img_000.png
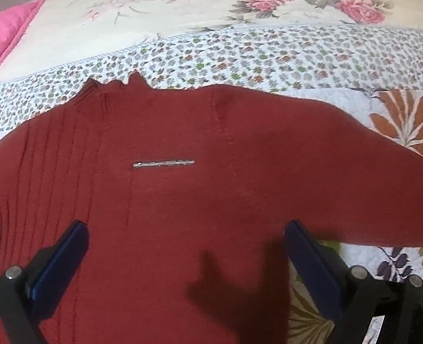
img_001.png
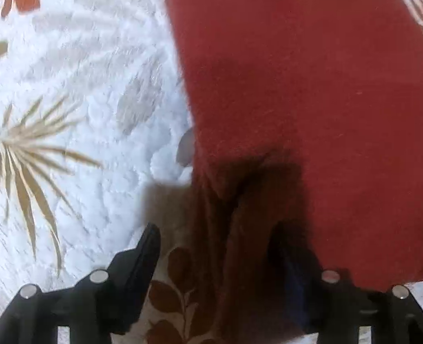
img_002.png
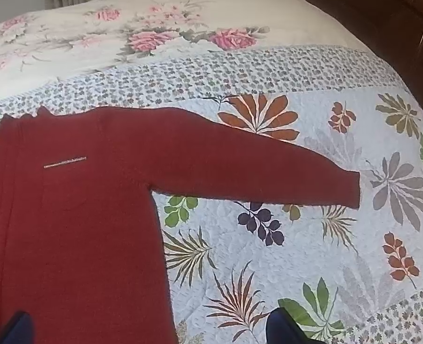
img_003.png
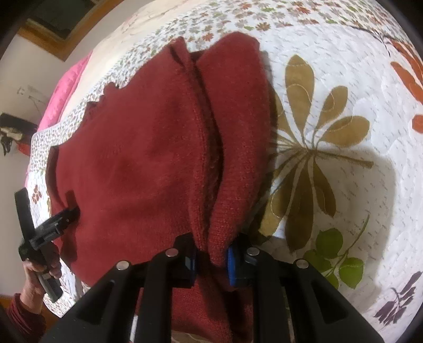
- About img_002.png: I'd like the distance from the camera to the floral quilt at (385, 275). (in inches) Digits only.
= 16.1
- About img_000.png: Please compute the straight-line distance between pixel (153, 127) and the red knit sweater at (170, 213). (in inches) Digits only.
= 4.8
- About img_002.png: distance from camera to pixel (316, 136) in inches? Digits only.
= 22.1
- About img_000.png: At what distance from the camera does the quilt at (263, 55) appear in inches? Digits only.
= 12.9
